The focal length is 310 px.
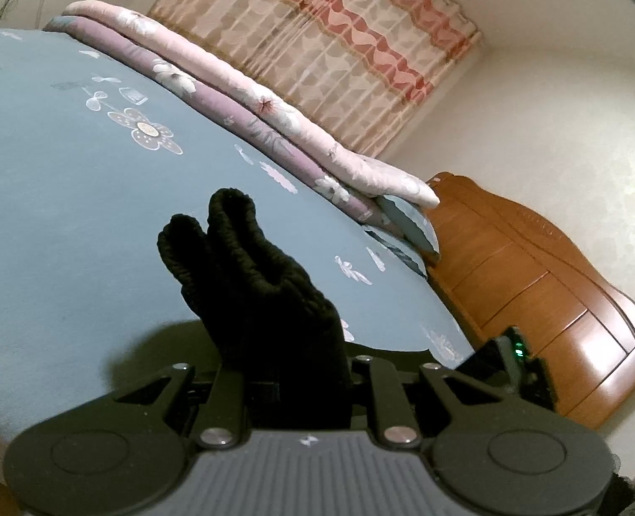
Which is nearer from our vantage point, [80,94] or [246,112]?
[80,94]

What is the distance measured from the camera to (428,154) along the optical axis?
2.360 m

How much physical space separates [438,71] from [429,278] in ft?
6.944

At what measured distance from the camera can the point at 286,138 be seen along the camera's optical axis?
3.709 ft

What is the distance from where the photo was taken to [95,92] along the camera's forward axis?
462 mm

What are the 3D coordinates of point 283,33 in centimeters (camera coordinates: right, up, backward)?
(-26.0, 182.0, -201.3)

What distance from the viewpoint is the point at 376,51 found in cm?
220.1

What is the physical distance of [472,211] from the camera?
1559mm

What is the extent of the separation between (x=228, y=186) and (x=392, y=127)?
7.700ft

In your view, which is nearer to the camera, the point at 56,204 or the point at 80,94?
the point at 56,204

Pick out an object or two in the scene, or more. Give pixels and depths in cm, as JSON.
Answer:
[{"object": "blue flowered bedsheet", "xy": [61, 206], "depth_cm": 22.4}, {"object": "wooden headboard", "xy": [534, 281], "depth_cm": 105.1}]

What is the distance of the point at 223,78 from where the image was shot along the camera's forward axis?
972 mm

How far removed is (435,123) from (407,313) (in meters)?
2.310

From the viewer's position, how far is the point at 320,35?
6.786 feet

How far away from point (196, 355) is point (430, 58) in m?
3.024

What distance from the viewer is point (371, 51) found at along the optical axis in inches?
86.47

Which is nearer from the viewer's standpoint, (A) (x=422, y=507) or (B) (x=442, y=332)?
(A) (x=422, y=507)

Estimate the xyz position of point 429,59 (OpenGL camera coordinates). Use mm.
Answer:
(1031, 1821, -2276)
